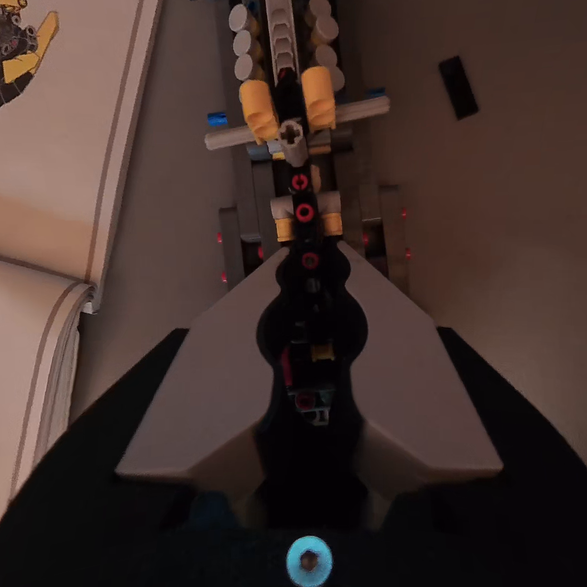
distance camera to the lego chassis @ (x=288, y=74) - 11.3 cm
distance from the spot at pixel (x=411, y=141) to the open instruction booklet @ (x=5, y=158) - 17.2 cm
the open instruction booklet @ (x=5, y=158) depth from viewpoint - 17.3 cm
